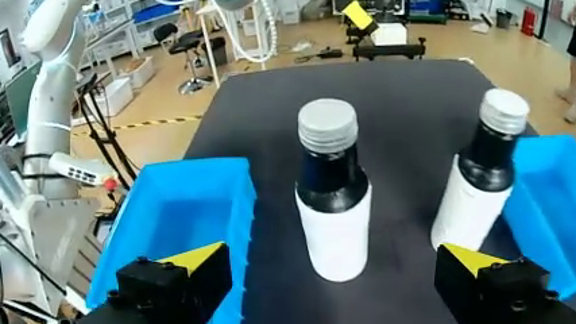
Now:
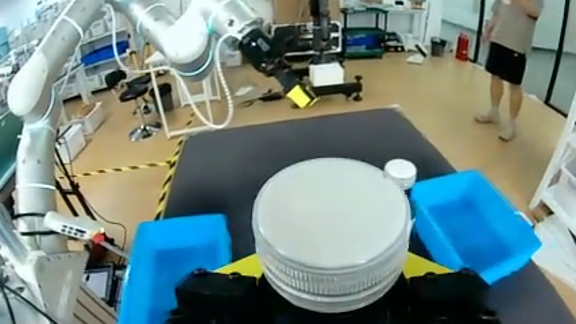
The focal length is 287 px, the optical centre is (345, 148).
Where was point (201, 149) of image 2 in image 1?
[241, 90]
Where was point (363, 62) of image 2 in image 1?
[427, 27]
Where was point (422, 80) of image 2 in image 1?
[487, 50]
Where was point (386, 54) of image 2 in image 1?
[450, 21]
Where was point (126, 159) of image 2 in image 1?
[173, 112]
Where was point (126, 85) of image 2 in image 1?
[177, 40]
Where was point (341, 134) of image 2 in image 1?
[407, 81]
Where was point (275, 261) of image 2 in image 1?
moved
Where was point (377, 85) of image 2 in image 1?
[440, 50]
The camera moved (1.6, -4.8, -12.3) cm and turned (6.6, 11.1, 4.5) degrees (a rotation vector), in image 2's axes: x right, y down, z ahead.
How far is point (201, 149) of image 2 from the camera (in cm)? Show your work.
Same point in image 1: (241, 90)
Lens distortion: too large to triangulate
Depth ≈ 72.0 cm
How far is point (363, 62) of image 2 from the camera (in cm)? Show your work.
Same point in image 1: (427, 27)
Lens distortion: too large to triangulate
Depth ≈ 391.5 cm
